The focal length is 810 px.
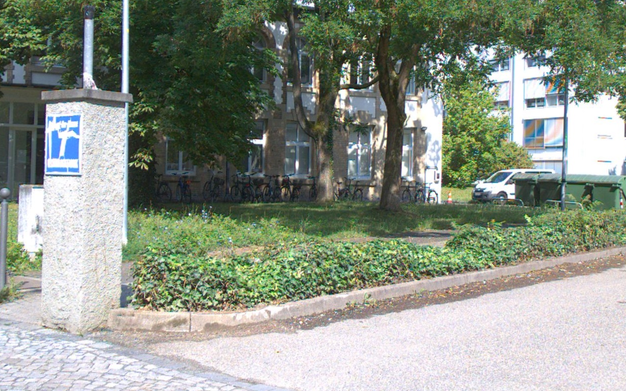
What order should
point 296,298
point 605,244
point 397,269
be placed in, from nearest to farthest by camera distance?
1. point 296,298
2. point 397,269
3. point 605,244

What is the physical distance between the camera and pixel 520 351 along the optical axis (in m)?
6.59

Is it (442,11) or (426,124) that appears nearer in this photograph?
(442,11)

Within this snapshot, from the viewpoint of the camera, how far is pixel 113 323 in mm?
7151

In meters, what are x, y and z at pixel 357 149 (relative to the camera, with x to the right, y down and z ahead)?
(1.96, -1.92, 35.96)

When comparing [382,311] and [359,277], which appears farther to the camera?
[359,277]

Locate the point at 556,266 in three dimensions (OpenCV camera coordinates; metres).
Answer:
(3.72, 1.03, 12.46)

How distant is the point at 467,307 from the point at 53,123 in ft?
76.5

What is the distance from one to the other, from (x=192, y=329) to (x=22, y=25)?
15.7m

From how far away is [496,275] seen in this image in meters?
11.1

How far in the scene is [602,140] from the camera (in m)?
60.2

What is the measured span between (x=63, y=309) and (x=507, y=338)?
3955 millimetres

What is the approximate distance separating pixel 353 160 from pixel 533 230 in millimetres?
23338

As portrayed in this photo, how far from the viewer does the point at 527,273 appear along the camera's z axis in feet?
37.7

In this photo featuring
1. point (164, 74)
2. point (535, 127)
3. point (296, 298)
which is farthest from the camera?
point (535, 127)

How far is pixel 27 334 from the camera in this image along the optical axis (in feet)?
22.0

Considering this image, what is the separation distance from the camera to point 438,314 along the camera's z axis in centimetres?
822

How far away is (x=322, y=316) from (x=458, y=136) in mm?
44019

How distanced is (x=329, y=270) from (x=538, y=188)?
2437 cm

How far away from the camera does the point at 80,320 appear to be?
23.8 feet

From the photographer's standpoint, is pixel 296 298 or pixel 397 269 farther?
pixel 397 269

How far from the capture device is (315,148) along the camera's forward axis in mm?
34346

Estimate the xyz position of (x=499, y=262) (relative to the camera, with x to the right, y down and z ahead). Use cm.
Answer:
(265, 90, 1160)
